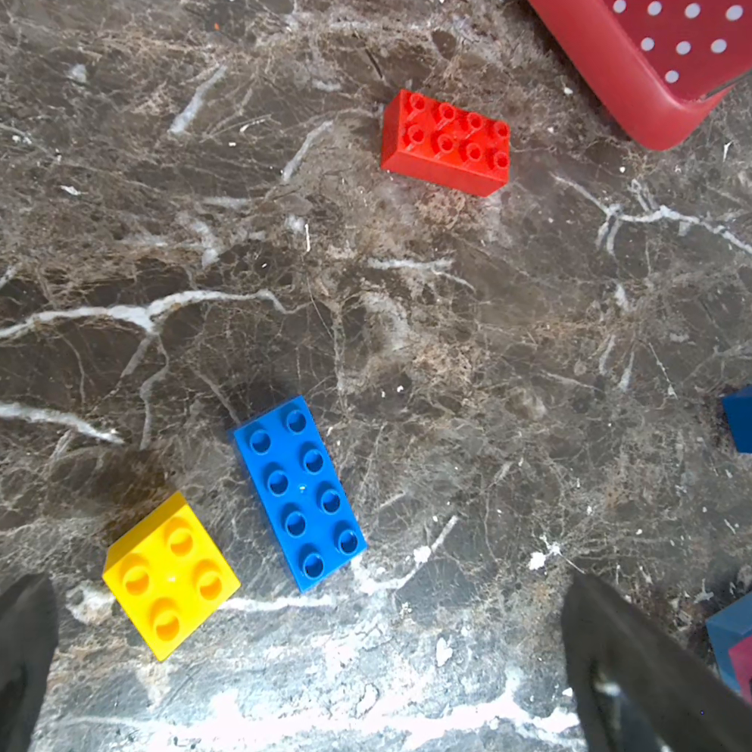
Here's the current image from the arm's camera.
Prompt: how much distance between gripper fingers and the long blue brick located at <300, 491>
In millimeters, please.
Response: approx 104 millimeters

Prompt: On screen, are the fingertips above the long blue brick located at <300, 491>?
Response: No.

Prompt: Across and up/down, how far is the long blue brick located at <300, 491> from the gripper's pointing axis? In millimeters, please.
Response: It's 3 millimeters to the left and 58 millimeters down.

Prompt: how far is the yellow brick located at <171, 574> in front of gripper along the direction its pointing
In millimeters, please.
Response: About 48 millimeters.

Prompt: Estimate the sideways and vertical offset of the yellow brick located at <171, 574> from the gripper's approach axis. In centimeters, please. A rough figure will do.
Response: In the gripper's frame, pointing the fingers straight at the yellow brick located at <171, 574> calls for a shift of 4 centimeters to the left and 5 centimeters down.

